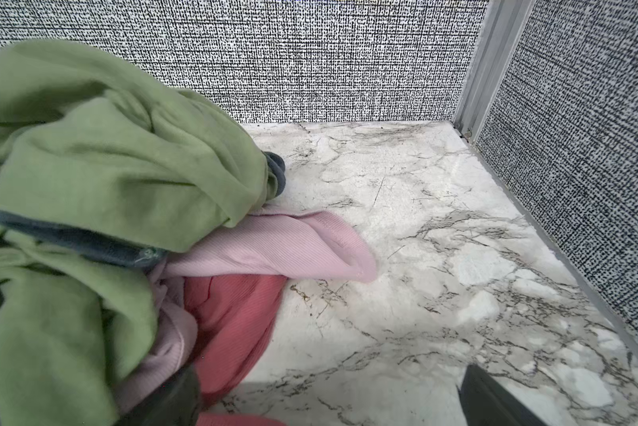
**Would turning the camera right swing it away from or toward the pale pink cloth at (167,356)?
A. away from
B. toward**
A.

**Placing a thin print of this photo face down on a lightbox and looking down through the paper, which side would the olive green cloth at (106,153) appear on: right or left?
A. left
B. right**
B.

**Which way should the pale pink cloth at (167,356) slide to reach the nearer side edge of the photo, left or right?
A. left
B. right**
A.

